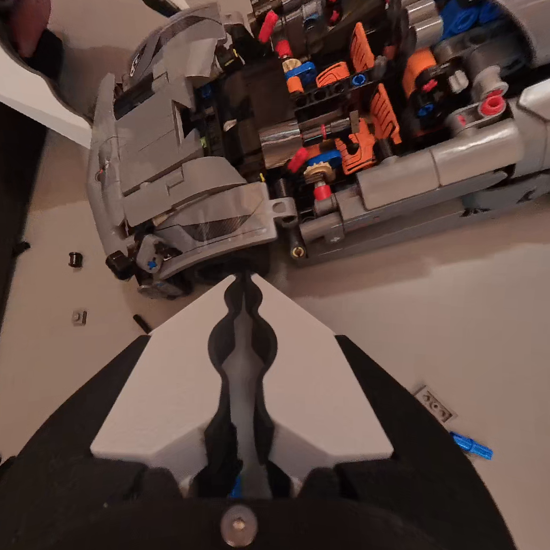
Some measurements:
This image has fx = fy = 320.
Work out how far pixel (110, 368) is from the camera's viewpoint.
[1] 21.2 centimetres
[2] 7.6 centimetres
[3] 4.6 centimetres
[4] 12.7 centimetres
2
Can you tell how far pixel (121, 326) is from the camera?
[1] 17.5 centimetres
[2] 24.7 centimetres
1
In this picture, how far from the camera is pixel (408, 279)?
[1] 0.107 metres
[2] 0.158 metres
2
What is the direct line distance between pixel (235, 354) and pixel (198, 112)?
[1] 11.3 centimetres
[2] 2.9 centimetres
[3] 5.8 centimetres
1
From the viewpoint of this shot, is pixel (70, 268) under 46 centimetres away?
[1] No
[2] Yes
2
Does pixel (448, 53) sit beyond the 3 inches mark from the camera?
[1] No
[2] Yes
2
